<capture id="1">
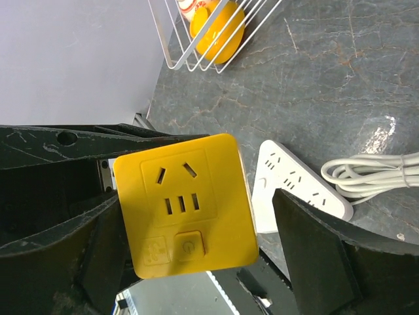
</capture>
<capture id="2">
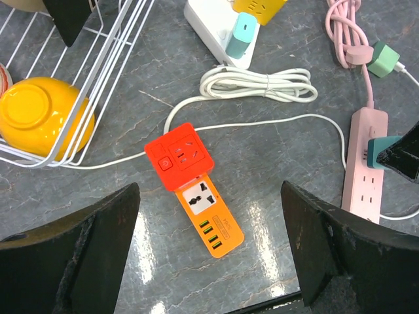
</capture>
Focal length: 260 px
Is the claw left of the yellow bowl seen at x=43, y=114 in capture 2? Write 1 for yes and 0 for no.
0
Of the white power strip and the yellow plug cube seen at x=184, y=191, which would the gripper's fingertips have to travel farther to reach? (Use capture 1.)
white power strip
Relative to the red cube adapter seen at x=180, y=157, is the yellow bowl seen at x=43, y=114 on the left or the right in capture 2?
left
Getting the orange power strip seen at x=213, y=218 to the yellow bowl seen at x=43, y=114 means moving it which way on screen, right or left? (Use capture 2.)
left
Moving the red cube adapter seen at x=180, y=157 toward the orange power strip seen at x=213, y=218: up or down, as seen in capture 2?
down
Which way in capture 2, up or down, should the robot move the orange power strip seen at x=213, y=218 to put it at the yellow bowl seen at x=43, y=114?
up
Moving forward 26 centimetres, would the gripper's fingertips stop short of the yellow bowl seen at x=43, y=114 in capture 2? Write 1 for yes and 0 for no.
0
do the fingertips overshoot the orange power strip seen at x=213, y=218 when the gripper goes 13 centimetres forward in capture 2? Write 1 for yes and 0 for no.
1
